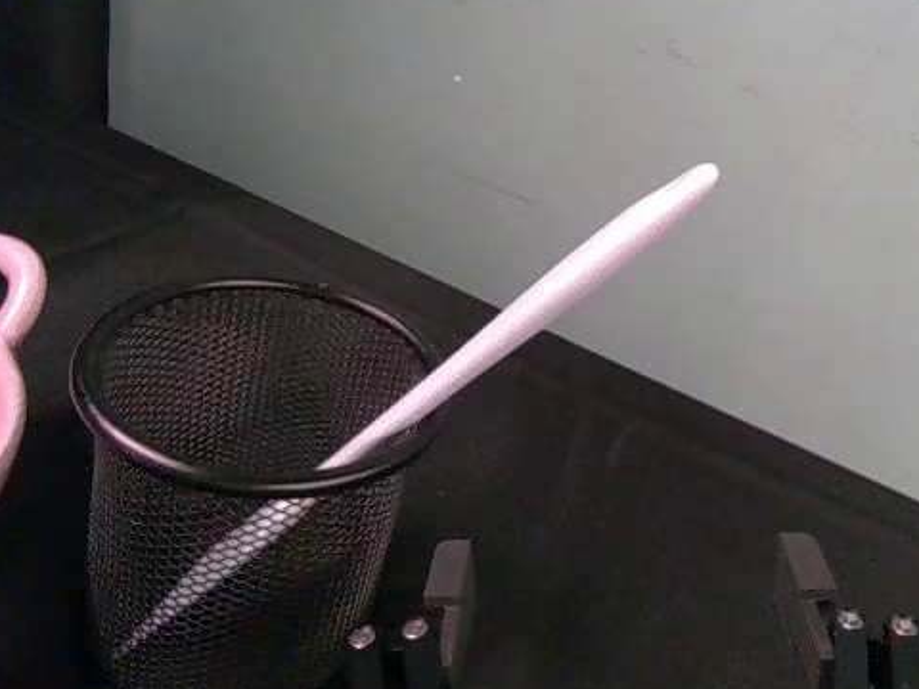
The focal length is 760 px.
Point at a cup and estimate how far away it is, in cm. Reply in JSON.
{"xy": [328, 592], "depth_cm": 19.4}
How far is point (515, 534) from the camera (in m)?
0.305
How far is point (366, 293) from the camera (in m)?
0.420
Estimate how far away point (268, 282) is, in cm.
22.7
